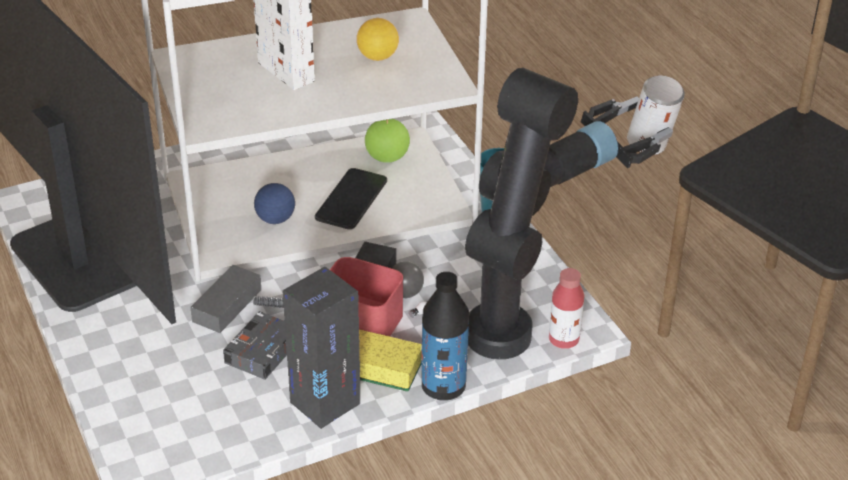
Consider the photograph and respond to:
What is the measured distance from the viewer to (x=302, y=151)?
254.0 cm

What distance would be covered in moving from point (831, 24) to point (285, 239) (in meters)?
1.417

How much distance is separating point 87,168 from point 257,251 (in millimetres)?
322

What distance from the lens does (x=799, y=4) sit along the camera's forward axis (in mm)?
4557

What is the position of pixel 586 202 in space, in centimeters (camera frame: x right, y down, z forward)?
(41.7, -9.6, 378.0)

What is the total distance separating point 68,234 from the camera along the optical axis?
2256 millimetres

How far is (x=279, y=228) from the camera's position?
2377 mm

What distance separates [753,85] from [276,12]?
7.619 ft

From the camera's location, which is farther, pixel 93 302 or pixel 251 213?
pixel 251 213

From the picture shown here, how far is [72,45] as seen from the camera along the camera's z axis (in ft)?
6.509

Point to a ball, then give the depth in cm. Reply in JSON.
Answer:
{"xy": [410, 278], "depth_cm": 223.6}

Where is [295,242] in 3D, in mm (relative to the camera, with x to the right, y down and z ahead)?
(-205, 4, 2351)

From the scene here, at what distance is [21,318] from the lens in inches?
134.59

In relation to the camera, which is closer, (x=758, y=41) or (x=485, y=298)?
(x=485, y=298)

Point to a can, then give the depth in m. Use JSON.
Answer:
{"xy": [656, 109], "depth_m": 2.310}

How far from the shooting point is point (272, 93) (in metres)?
2.246

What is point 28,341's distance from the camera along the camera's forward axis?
132.27 inches

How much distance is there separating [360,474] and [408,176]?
2.738 ft

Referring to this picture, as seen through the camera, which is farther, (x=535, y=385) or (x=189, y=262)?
(x=189, y=262)
